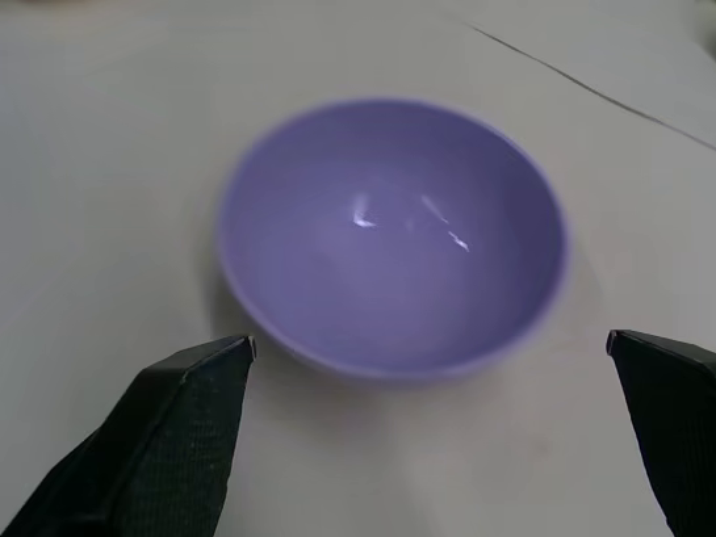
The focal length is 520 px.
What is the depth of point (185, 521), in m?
0.07
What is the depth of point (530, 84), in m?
0.33
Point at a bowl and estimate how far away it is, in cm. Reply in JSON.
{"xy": [392, 235], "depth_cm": 24.9}
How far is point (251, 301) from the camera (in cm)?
17.9
